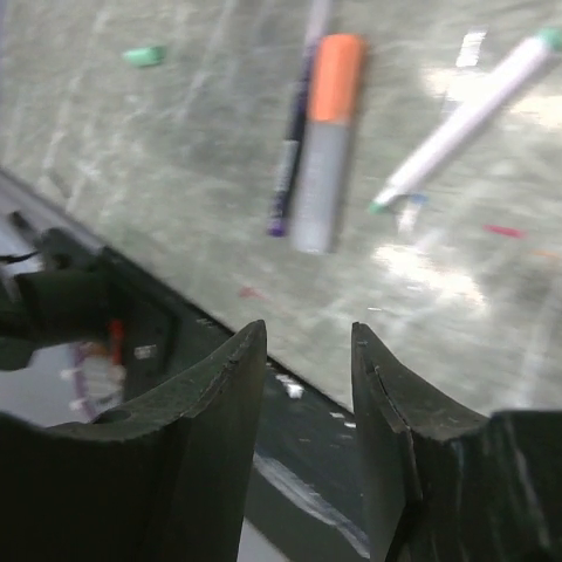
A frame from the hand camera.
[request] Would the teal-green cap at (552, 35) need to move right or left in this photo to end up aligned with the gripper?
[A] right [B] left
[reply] B
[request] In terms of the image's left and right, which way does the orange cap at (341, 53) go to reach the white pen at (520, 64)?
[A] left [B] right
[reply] B
